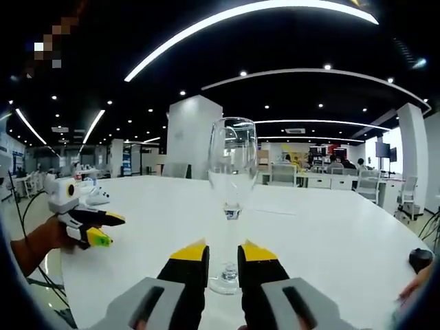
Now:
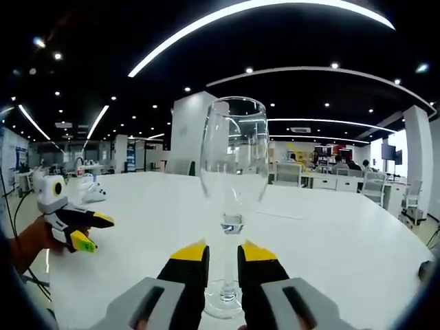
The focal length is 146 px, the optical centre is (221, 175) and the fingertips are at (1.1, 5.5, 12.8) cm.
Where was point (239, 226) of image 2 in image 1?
[238, 211]
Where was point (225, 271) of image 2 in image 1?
[226, 256]
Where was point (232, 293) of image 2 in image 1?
[234, 273]
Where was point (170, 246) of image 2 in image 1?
[172, 244]
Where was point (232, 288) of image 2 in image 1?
[234, 269]
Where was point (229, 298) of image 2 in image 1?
[231, 277]
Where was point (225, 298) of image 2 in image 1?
[227, 278]
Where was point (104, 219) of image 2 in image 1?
[116, 217]
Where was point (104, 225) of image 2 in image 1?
[115, 223]
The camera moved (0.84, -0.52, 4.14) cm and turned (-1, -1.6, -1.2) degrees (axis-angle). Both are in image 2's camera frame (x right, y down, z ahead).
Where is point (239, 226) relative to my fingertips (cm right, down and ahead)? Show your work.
Same point in image 1: (238, 211)
Lens distortion: too large to triangulate
Depth by eye ≈ 10.8 cm
Right of the camera ≈ 1.4 cm
Down from the camera ≈ 4.0 cm
From the fingertips = (right, down, depth) − fingertips = (1.4, 4.0, 10.8) − (1.1, 5.5, 12.8) = (0.3, -1.5, -2.0) cm
Would the fingertips close on that exact spot? maybe
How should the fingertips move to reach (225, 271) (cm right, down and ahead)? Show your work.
Same point in image 1: (226, 256)
Lens distortion: too large to triangulate
Depth by eye ≈ 19.3 cm
Right of the camera ≈ 0.5 cm
Down from the camera ≈ 15.2 cm
From the fingertips = (right, down, depth) − fingertips = (0.5, 15.2, 19.3) − (1.1, 5.5, 12.8) = (-0.6, 9.7, 6.5) cm
Would the fingertips close on that exact spot? no
